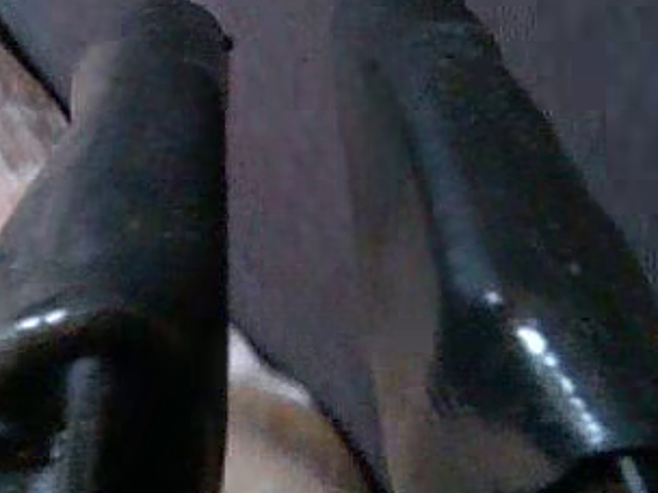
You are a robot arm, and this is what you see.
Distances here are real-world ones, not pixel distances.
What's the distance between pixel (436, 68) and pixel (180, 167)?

About 2.4 cm

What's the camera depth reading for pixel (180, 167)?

About 6.3 cm

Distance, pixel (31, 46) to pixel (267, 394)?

About 17.2 cm

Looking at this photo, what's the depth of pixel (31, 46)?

About 33.3 cm

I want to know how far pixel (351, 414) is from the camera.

About 26.7 cm

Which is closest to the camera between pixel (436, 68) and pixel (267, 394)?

Pixel (436, 68)

